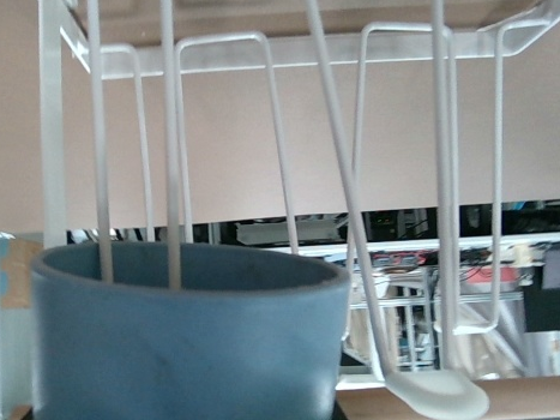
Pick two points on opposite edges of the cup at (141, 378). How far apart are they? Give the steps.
Physical span ≈ 6.2 cm
Edge pixels: (35, 378), (337, 378)
Span in the image = 337 − 35 = 302 px
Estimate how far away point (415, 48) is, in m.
0.251
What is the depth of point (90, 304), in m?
0.080
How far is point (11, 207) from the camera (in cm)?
62.9
